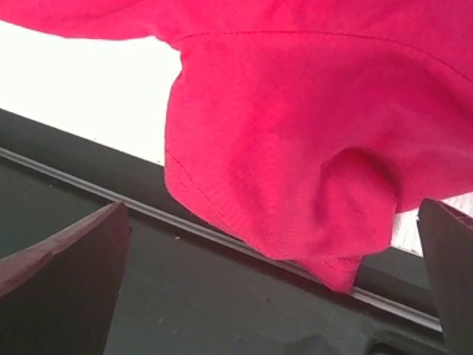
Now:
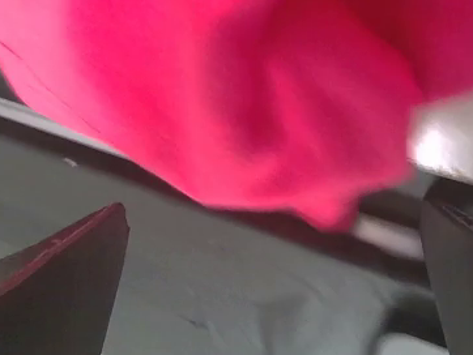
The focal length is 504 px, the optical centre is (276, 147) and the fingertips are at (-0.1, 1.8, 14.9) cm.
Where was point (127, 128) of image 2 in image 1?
[240, 212]
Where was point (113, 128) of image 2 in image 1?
[232, 212]
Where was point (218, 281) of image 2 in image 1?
[259, 326]
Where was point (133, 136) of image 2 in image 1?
[243, 216]
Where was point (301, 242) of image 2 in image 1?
[320, 295]
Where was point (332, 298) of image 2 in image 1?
[335, 336]
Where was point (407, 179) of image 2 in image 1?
[387, 260]
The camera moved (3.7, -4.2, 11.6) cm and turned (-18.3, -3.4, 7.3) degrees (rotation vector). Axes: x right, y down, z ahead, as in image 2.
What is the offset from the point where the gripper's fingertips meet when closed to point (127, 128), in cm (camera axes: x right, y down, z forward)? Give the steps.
In image 1: (240, 212)
Lens distortion: small
With the camera's turn undone = (240, 212) rotated by (18.3, 3.4, -7.3) degrees = (268, 52)
Disparity in x = 268 - 127 = 141 px
Pixels from centre = 268 - 276 = -8 px
Depth = (focal length × move right - pixels from centre × move ahead) / disparity = (504 × 3.7 - (-8) × 11.6) / 141 = (1864.8 - (-92.8)) / 141 = 1957.6 / 141 = 13.9 cm
Right of the camera = (x - centre x) × depth / focal length = (127 - 276) × 13.9 / 504 = -4.1 cm
Down from the camera = (y - centre y) × depth / focal length = (128 - 147) × 13.9 / 504 = -0.5 cm
Offset = (right, down, depth) - fingertips = (-4.1, -0.5, 13.9) - (-0.1, 1.8, 14.9) = (-4.0, -2.3, -1.0) cm
Between the fingers? no
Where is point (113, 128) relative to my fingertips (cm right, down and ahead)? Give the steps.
In image 1: (232, 212)
Lens distortion: small
With the camera's turn undone = (232, 212) rotated by (18.3, 3.4, -7.3) degrees = (260, 53)
Disparity in x = 260 - 113 = 147 px
Pixels from centre = 260 - 276 = -16 px
Depth = (focal length × move right - pixels from centre × move ahead) / disparity = (504 × 3.7 - (-16) × 11.6) / 147 = (1864.8 - (-185.6)) / 147 = 2050.4 / 147 = 13.9 cm
Right of the camera = (x - centre x) × depth / focal length = (113 - 276) × 13.9 / 504 = -4.5 cm
Down from the camera = (y - centre y) × depth / focal length = (128 - 147) × 13.9 / 504 = -0.5 cm
Offset = (right, down, depth) - fingertips = (-4.5, -0.5, 13.9) - (-0.1, 1.8, 14.9) = (-4.4, -2.3, -1.0) cm
Between the fingers? no
